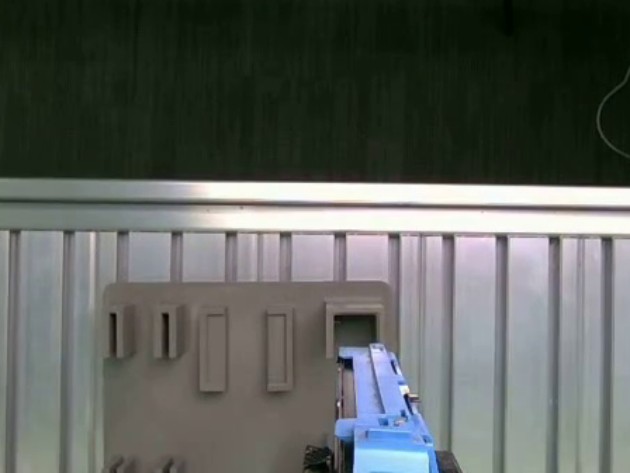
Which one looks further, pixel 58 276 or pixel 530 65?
pixel 530 65

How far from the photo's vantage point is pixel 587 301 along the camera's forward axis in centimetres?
40.4

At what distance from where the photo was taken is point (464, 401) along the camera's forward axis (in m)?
0.406

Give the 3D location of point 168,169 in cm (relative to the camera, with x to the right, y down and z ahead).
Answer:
(-32.2, -14.7, 124.5)

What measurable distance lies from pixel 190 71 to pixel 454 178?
632mm

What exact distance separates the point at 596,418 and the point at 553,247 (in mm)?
133

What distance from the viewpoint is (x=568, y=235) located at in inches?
15.89

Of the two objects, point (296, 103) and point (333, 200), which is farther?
point (296, 103)

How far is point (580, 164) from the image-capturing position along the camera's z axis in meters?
1.217

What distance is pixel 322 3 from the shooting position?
123.5cm

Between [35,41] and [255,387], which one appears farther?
[35,41]

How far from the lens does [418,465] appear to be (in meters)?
0.120

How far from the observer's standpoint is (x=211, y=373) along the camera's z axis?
15.52 inches

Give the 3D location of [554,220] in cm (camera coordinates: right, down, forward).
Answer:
(17.9, -1.2, 40.4)

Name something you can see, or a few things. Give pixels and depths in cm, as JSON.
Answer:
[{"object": "grey plate", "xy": [221, 455], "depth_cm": 39.9}]

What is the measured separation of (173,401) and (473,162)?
3.221ft

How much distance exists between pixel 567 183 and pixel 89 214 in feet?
3.585

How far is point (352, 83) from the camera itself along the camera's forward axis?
4.041 feet
